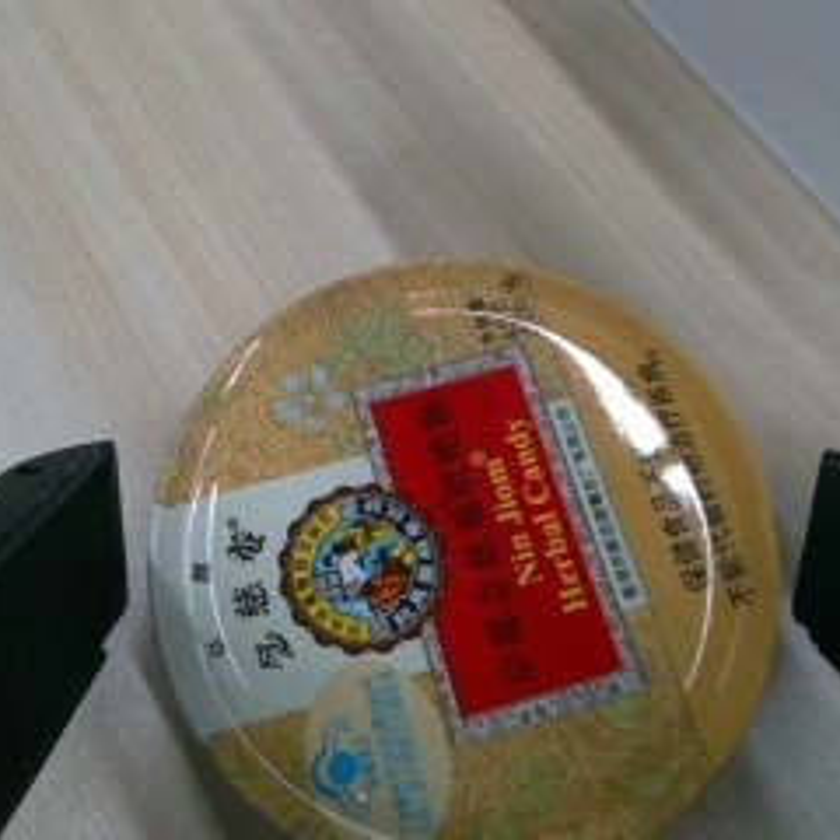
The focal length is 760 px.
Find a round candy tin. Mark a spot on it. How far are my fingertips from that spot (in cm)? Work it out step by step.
Where the fingertips would meet: at (443, 463), depth ≈ 11.2 cm
Round candy tin: at (470, 586), depth ≈ 8.4 cm
Forward = object depth − fingertip depth = 8.4 − 11.2 = -2.8 cm
Right of the fingertips ≈ 0.1 cm
Down from the fingertips ≈ 1.2 cm
Straight-line distance = √(forward² + right² + down²) = √((-2.8)² + 0.1² + 1.2²) = 3.0 cm
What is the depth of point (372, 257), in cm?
12.2
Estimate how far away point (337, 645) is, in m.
0.08
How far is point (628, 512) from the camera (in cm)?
8.6
